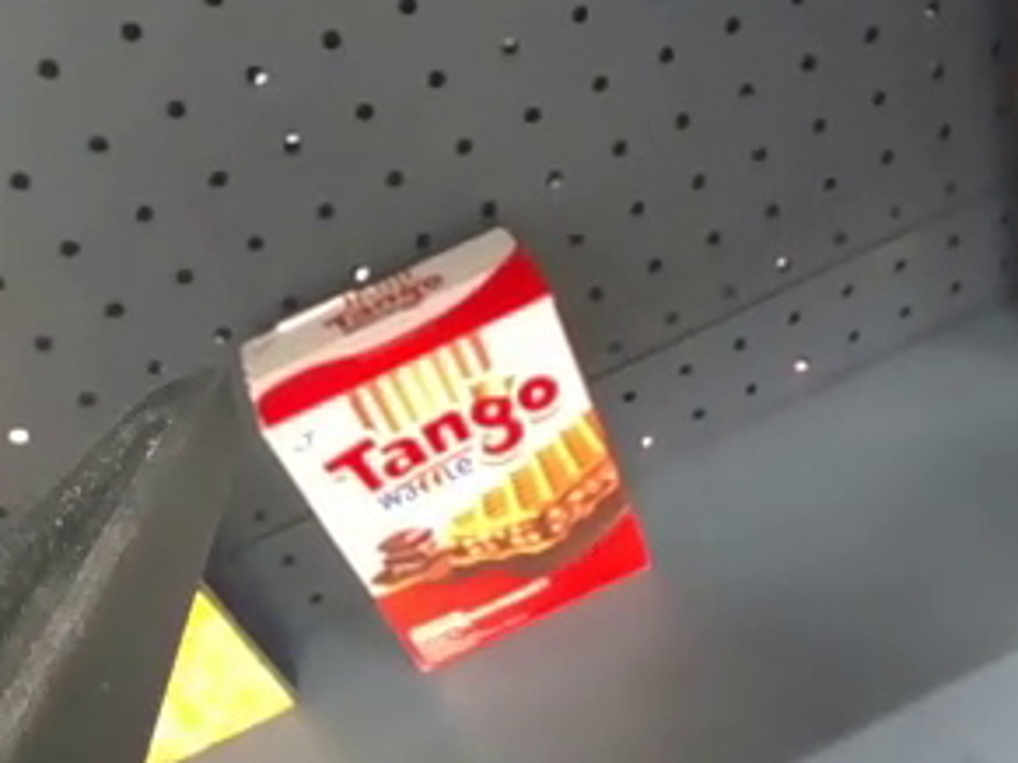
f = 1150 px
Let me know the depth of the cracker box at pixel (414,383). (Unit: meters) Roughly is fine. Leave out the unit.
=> 0.35
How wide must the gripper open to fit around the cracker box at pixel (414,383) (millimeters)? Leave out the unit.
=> 95
